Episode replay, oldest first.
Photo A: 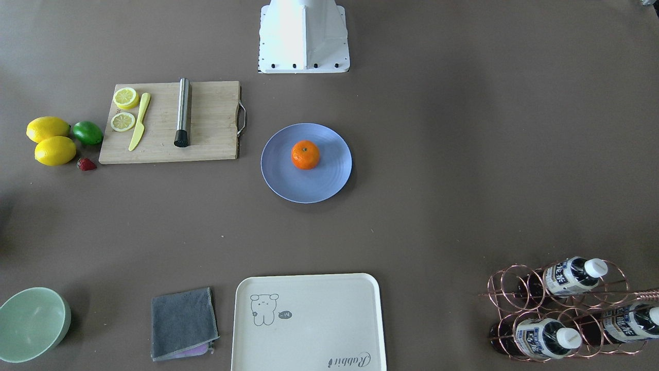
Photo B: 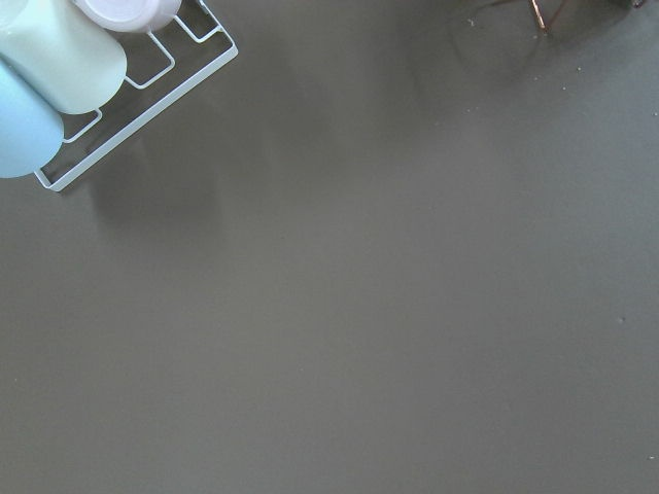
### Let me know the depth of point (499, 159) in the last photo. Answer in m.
Its depth is about 0.432 m.

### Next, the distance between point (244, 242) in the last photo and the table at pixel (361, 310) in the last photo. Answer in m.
roughly 0.123 m

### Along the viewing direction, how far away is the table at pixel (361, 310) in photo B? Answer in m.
I'd say 0.426 m.

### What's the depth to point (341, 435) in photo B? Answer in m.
0.415 m from the camera.

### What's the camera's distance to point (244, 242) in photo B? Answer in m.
0.440 m, roughly.

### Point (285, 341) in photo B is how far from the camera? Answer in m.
The depth is 0.427 m.

